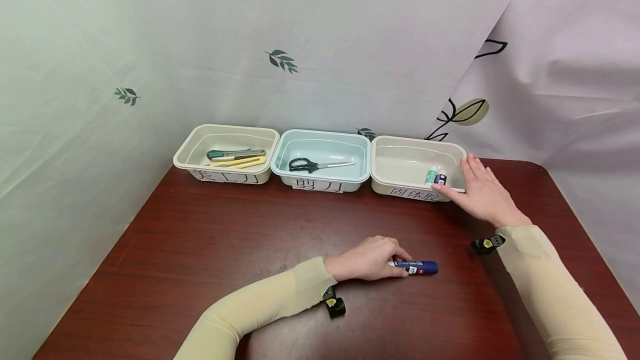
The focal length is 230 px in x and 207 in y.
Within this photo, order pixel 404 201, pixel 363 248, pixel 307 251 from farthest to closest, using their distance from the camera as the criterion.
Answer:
pixel 404 201
pixel 307 251
pixel 363 248

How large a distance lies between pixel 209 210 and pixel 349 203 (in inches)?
12.83

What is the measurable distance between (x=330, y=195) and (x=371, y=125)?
0.224 m

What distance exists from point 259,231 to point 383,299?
28.7cm

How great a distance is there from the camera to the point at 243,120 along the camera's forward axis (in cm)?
61.2

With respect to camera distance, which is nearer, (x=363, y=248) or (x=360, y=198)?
(x=363, y=248)

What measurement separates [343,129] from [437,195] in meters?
0.289

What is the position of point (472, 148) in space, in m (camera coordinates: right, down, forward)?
(0.393, -0.096, 0.613)

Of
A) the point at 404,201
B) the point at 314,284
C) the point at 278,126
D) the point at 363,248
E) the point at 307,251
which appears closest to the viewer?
the point at 314,284

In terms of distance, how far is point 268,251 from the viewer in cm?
47.5

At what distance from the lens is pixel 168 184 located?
575mm

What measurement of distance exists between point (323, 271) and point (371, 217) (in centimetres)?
20.9

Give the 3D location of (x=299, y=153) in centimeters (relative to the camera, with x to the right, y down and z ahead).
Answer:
(-7.0, -8.0, 62.3)

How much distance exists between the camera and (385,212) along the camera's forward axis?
530 millimetres

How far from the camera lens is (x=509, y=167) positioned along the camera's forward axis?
24.45 inches

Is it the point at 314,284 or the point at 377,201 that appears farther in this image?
the point at 377,201

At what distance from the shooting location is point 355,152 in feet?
2.004

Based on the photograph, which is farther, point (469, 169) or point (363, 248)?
point (469, 169)

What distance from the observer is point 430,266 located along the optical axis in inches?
17.03

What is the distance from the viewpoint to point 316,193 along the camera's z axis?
56.6cm

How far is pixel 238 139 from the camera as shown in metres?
0.636

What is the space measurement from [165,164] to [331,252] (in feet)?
1.578

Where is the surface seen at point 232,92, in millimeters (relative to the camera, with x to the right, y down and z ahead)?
(-218, -230, 542)
